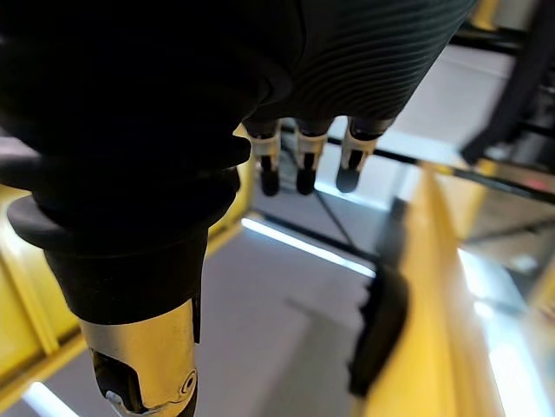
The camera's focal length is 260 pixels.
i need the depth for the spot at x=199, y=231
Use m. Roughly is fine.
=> From where the picture was taken, the spot at x=199, y=231 is about 0.06 m away.
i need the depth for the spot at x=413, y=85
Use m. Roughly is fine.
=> From where the picture was taken, the spot at x=413, y=85 is about 0.07 m away.
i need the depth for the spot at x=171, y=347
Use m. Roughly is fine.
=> From where the picture was taken, the spot at x=171, y=347 is about 0.08 m away.
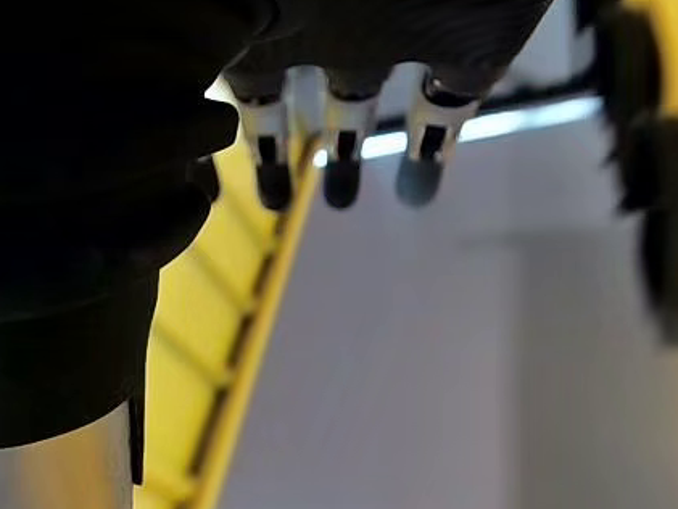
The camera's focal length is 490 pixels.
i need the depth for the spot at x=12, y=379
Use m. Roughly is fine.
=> From where the picture was taken, the spot at x=12, y=379 is about 0.06 m away.
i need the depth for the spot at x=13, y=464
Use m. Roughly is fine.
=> From where the picture was taken, the spot at x=13, y=464 is about 0.06 m away.
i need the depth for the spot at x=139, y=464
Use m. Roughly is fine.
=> From where the picture was taken, the spot at x=139, y=464 is about 0.09 m away.
